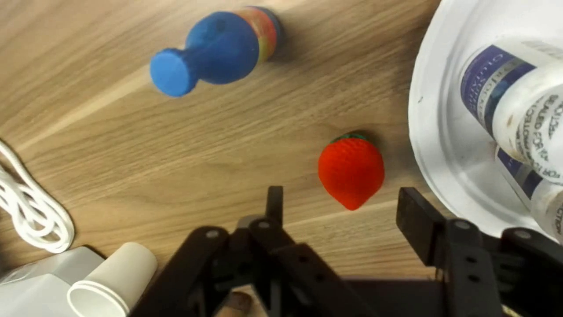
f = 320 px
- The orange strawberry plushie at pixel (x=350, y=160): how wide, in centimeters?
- 4.0 centimeters
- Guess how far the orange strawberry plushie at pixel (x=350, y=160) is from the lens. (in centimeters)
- 18.4 centimeters
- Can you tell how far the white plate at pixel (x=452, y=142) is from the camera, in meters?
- 0.201 meters
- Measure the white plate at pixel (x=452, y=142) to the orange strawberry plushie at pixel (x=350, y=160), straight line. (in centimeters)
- 7.0 centimeters
